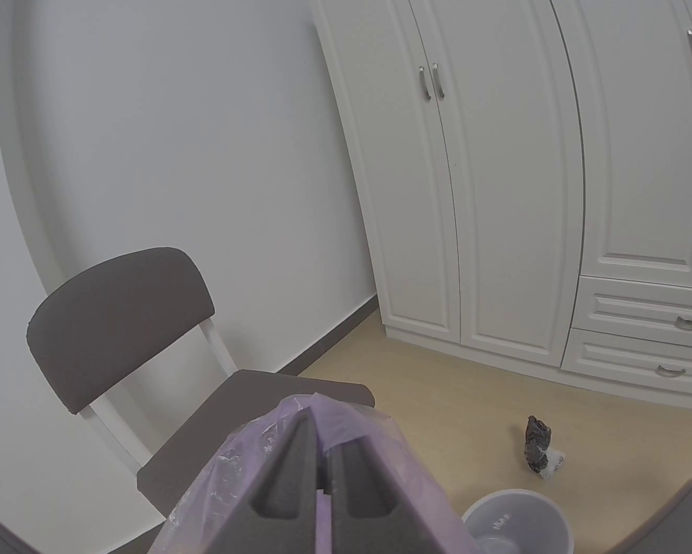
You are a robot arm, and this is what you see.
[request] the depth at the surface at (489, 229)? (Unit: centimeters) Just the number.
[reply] 81.8
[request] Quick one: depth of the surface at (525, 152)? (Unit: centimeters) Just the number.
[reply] 64.8
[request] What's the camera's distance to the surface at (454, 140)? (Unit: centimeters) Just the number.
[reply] 76.2
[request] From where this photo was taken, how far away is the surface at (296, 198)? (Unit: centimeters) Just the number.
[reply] 111.6
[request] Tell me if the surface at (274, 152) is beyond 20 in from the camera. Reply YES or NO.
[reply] YES
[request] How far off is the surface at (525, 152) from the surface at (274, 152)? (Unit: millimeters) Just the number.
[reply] 883
